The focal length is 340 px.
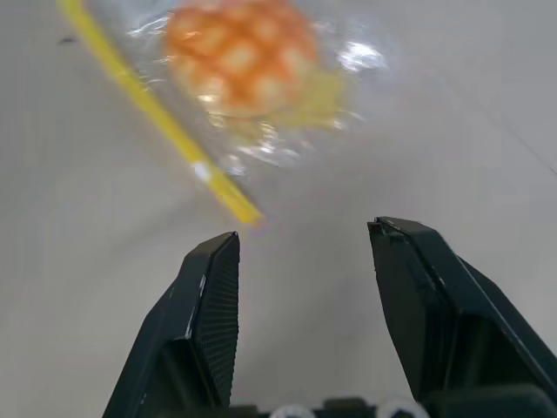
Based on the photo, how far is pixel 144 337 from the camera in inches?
2.39

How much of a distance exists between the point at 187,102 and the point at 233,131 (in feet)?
0.103

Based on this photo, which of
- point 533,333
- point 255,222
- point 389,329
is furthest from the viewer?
point 255,222

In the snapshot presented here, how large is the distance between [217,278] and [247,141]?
0.430ft

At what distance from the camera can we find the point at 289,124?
0.664 ft

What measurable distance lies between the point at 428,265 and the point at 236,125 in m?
0.152

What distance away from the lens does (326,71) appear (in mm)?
218

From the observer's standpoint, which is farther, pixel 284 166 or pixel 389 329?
pixel 284 166

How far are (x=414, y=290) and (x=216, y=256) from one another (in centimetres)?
4.2

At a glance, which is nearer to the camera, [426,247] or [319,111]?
[426,247]

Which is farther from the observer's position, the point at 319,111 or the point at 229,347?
the point at 319,111

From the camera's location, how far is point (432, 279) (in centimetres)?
6.5

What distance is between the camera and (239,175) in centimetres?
18.5

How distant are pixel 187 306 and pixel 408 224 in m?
0.054

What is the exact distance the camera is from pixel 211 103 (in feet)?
0.650

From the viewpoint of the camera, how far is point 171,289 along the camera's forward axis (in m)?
0.068

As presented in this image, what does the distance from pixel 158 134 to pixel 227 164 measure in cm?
4.1

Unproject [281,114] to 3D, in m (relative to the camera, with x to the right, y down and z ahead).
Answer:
(0.004, -0.056, 0.203)

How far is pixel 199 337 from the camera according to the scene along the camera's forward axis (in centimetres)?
6.2

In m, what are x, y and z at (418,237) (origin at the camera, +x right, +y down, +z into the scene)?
(0.030, 0.006, 0.073)

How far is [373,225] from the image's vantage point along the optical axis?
9.7 centimetres

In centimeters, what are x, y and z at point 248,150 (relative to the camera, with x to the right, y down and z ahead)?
(-1.4, -3.3, 19.2)

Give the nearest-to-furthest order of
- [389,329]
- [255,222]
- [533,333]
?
[533,333]
[389,329]
[255,222]
